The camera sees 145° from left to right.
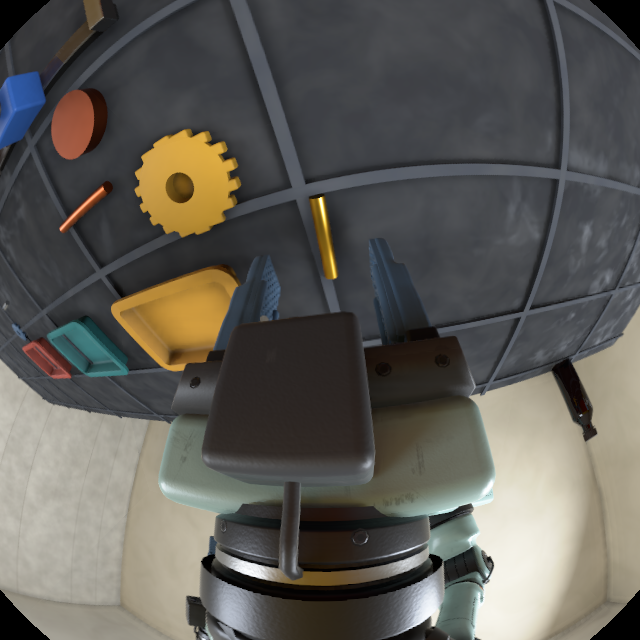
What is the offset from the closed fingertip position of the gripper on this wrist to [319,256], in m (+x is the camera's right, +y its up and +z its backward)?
(-0.001, 0.009, -0.015)

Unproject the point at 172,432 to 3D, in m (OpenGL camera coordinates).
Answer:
(-0.045, -0.035, -0.063)

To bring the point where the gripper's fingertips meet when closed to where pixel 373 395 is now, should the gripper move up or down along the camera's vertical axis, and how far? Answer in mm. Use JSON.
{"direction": "down", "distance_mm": 55}

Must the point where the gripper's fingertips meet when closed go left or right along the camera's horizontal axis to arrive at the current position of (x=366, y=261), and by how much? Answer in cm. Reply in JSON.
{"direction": "right", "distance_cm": 3.3}

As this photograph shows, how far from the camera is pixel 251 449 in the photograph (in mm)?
37

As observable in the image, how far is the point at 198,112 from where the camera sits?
0.10 m

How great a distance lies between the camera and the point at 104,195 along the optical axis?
119 mm

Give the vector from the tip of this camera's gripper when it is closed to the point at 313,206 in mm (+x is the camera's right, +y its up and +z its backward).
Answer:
(-5, 33, 15)

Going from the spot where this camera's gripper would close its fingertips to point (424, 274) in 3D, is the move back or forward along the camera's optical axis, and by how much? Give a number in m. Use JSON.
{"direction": "forward", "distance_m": 0.030}

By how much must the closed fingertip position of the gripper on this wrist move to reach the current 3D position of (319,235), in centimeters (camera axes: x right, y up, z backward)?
(-0.1, 1.9, 0.1)

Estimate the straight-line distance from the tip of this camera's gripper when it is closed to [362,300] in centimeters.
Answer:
6.3

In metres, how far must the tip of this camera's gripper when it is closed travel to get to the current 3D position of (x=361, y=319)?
0.08

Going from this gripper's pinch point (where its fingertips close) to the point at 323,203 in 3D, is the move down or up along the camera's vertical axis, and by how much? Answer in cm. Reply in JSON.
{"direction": "up", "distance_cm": 3.4}

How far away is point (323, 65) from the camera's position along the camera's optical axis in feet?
0.28

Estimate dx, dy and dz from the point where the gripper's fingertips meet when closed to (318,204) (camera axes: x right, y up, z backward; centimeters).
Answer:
(-0.2, 3.3, 1.7)

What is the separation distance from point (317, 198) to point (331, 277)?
5.9cm

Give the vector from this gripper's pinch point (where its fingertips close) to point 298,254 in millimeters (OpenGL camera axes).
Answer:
(-16, 12, -19)

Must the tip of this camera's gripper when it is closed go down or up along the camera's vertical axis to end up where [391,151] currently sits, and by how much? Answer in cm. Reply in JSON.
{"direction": "up", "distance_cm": 6.4}
